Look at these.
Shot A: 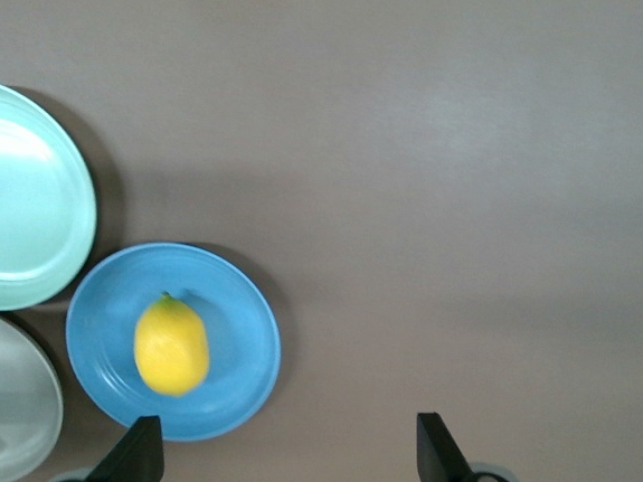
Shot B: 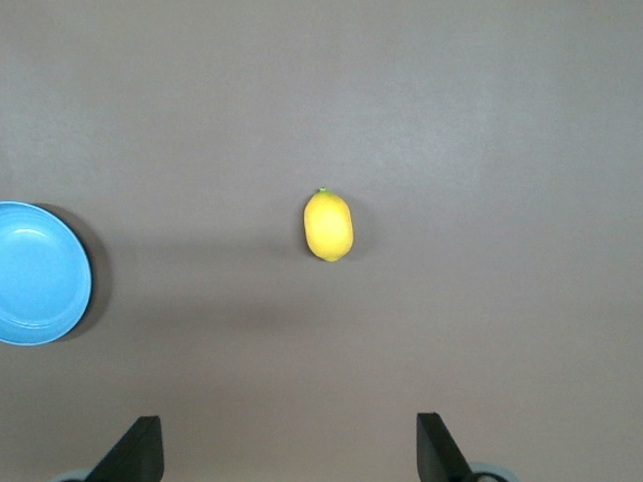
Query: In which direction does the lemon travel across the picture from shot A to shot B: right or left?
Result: Right.
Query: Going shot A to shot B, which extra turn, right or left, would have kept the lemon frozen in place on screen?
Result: Right.
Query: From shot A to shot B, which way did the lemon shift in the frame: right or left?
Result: Right.
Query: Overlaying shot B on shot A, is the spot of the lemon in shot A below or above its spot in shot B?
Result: Below.
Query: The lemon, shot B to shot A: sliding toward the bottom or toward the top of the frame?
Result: Toward the bottom.
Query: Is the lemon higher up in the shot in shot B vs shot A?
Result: Yes.
